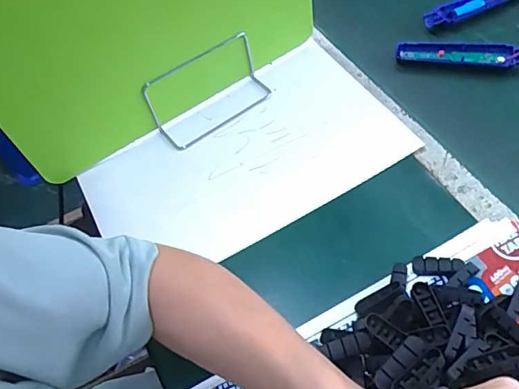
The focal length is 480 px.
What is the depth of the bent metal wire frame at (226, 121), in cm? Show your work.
Edges: (154, 122), (254, 68)
Actual size ≈ 14.3 cm
Apparent size = √((254 - 154)² + (122 - 68)²) = 114 px
Distance = focal length · actual size / apparent size = 480 · 14.3 / 114 = 60.2 cm
